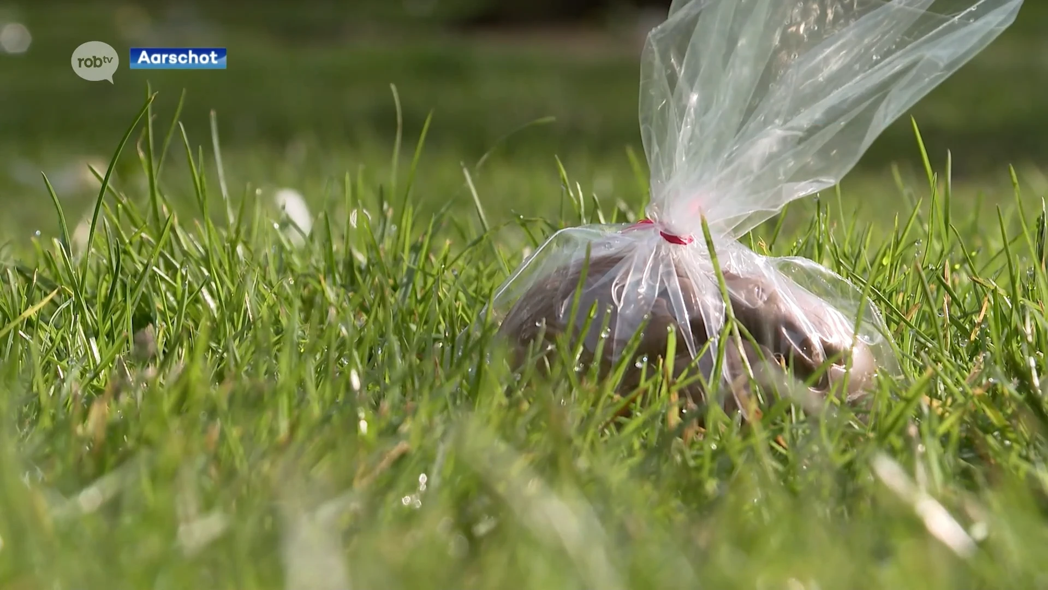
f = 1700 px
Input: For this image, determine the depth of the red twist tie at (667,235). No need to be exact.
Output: 60 centimetres
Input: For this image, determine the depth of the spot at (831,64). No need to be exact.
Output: 62 centimetres
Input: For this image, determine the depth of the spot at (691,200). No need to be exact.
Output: 61 centimetres
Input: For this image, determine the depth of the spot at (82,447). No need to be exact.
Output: 51 centimetres
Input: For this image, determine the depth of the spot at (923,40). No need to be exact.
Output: 62 centimetres
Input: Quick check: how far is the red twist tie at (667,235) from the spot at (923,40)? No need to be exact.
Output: 12 centimetres
